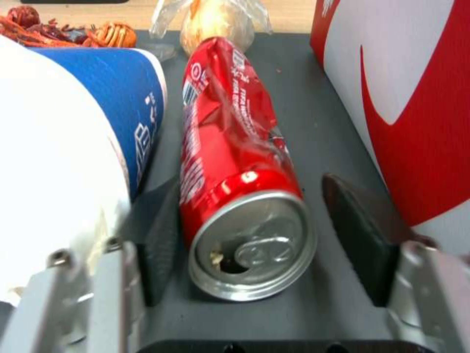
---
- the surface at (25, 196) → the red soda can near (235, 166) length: 73 mm.
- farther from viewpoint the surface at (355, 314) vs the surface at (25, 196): The surface at (355, 314).
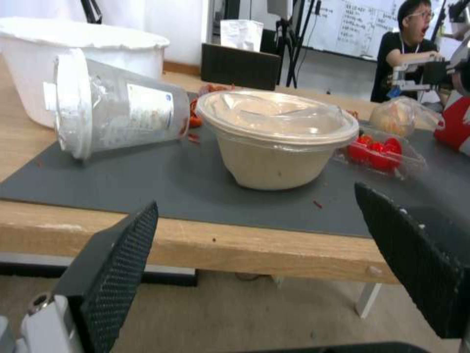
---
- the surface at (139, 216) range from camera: 97 mm.
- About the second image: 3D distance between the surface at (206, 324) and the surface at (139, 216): 1038 mm.
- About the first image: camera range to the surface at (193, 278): 106 mm.
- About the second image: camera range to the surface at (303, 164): 258 mm.
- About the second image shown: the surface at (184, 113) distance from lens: 330 mm.
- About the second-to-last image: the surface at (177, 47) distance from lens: 326 mm.
